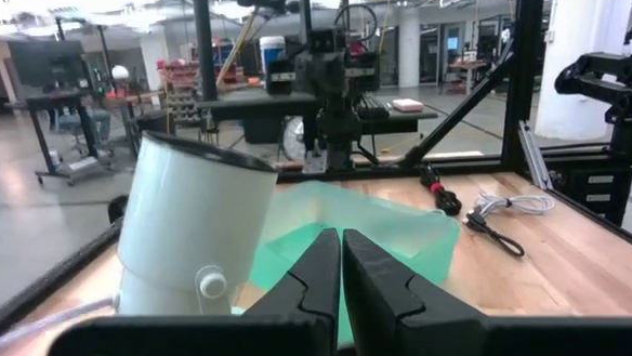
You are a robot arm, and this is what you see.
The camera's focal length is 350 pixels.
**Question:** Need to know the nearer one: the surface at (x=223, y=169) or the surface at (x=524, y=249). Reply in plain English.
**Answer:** The surface at (x=223, y=169), I think.

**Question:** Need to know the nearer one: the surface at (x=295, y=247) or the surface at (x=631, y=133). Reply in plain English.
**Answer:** The surface at (x=295, y=247), I think.

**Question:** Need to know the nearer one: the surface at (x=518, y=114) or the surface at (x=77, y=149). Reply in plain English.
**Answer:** The surface at (x=518, y=114), I think.

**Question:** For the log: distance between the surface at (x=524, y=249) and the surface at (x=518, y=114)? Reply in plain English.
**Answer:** Estimated: 34.7 centimeters.

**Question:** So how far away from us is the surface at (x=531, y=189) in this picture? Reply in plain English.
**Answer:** I'd estimate 64.4 centimeters.

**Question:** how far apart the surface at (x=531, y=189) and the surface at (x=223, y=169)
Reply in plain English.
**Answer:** Straight line: 61.4 centimeters.

